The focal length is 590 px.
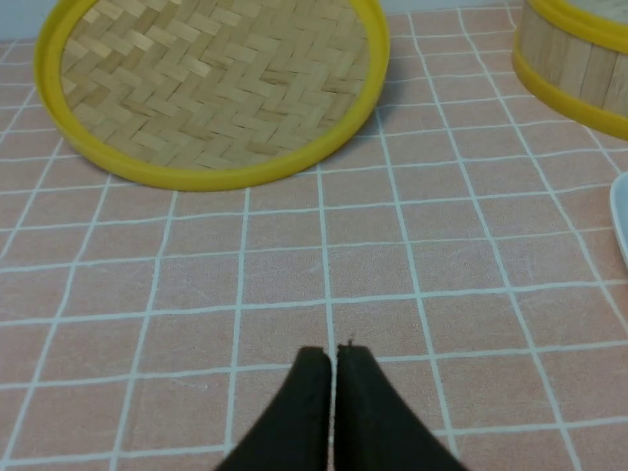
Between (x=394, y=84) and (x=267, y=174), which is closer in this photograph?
(x=267, y=174)

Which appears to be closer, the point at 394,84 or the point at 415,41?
the point at 394,84

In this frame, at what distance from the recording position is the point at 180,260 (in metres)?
0.334

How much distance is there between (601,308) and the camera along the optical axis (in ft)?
0.964

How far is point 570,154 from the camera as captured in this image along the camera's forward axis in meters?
0.393

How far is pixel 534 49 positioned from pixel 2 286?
39.0 cm

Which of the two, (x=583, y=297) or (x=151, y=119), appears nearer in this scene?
(x=583, y=297)

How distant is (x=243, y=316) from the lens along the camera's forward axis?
0.301 meters

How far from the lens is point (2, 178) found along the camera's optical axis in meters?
0.399

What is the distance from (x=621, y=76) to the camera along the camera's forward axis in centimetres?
38.3

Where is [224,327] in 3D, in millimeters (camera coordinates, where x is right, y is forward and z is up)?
(-45, 296, -46)

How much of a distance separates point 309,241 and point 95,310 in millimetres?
121

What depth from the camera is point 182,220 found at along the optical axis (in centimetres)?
35.9

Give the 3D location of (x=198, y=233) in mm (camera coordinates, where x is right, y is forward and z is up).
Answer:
(-68, 351, 1)

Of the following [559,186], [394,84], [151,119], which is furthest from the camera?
[394,84]

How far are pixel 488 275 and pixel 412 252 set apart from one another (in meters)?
0.043

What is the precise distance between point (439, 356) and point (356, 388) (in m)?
0.192

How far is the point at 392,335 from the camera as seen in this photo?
0.287 metres

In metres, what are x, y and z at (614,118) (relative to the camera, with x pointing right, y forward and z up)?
(0.203, 0.400, 0.079)

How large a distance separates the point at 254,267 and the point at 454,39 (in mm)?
321

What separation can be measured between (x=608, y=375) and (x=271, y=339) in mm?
156

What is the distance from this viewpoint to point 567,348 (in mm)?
277

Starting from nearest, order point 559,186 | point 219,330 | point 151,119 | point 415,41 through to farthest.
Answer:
point 219,330
point 559,186
point 151,119
point 415,41
